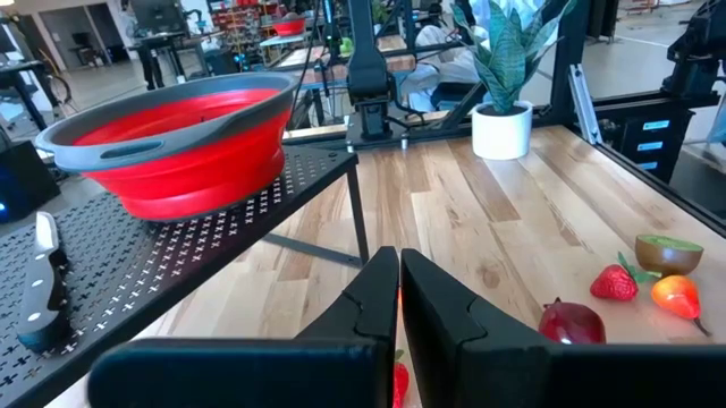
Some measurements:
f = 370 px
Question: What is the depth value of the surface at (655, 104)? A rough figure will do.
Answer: The camera is 27in from the surface at (655, 104).

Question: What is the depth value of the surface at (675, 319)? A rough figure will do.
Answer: The camera is 12in from the surface at (675, 319).

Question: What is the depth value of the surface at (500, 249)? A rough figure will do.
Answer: The camera is 17in from the surface at (500, 249).

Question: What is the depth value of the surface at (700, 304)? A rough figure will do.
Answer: The camera is 13in from the surface at (700, 304).

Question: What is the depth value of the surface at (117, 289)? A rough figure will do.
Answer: The camera is 9in from the surface at (117, 289).

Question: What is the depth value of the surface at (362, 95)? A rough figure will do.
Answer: The camera is 27in from the surface at (362, 95).

